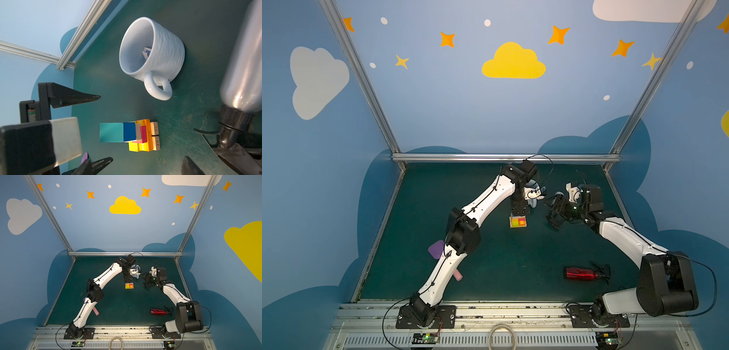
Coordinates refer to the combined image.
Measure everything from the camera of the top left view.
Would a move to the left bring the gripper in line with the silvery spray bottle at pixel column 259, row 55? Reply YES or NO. NO
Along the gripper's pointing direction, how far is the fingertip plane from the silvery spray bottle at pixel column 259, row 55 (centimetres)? 6.1 cm
